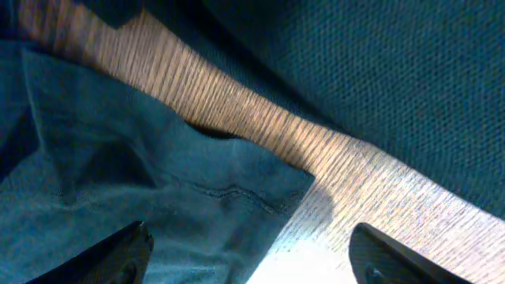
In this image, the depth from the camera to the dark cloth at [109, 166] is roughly 106 mm.
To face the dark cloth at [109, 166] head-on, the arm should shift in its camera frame up.
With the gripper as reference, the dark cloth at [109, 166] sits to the left.
